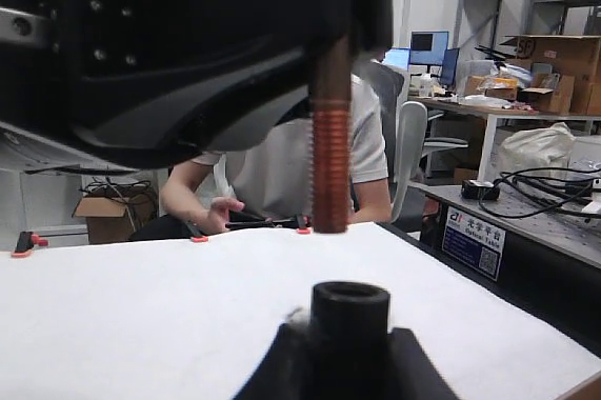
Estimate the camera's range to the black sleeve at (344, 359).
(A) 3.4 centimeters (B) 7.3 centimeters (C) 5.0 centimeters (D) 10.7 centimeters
(D)

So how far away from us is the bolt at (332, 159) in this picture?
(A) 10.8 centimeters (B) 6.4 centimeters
(A)

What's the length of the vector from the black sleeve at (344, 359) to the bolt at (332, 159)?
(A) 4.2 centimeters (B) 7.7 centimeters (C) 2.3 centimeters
(A)

